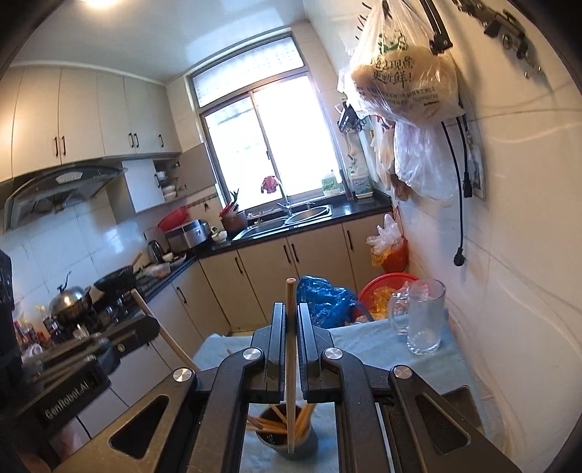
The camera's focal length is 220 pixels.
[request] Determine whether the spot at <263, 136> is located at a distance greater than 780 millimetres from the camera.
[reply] Yes.
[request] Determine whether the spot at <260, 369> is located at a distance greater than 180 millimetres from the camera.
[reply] No.
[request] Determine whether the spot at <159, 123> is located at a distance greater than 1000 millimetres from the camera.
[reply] Yes.
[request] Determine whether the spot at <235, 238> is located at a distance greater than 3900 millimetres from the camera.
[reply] No.
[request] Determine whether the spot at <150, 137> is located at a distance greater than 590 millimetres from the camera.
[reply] Yes.
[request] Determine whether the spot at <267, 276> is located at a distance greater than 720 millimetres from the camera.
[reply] Yes.
